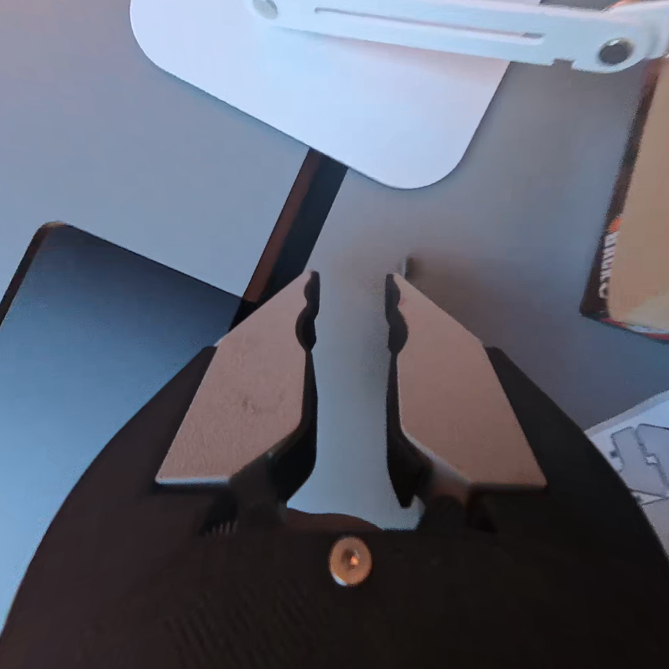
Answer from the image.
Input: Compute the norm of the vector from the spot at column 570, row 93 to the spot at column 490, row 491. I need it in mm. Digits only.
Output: 199
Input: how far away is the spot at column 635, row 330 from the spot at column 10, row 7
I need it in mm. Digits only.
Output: 323
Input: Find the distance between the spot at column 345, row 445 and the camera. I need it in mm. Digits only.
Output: 172
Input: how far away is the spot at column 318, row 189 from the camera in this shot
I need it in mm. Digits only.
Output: 166
